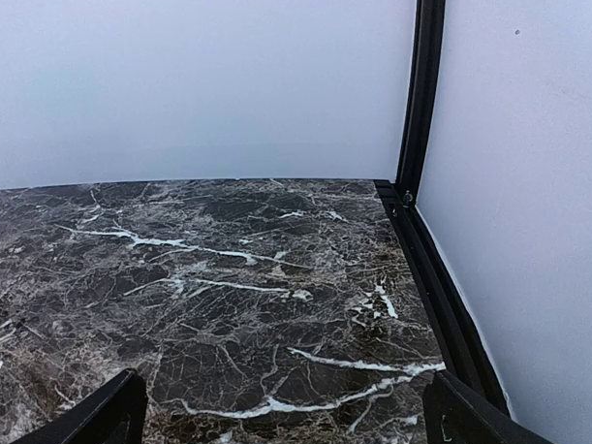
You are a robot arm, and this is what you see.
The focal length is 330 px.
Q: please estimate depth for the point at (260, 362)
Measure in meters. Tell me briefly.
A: 0.219 m from the camera.
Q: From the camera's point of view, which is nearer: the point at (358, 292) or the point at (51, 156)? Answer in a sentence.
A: The point at (358, 292) sits closer.
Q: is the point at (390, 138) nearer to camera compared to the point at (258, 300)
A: No
